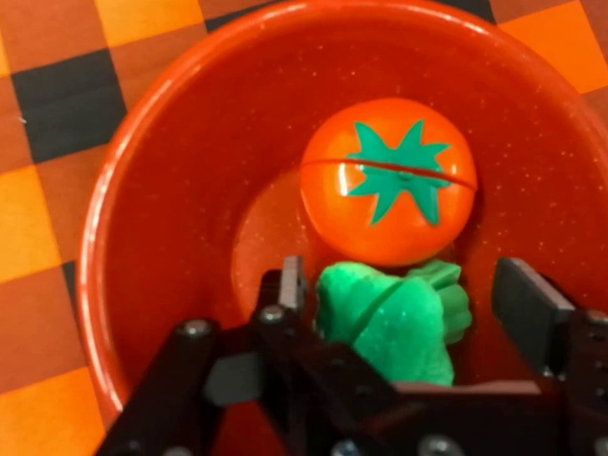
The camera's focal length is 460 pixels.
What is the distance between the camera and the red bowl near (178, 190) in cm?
about 15.5 centimeters
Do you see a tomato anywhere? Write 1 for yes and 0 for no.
1
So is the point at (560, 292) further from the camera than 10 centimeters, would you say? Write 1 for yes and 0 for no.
1
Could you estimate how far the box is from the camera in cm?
I don't see any box in this image.
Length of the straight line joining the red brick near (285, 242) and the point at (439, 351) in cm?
I can't see the red brick here.
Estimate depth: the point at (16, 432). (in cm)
about 17.2 centimeters
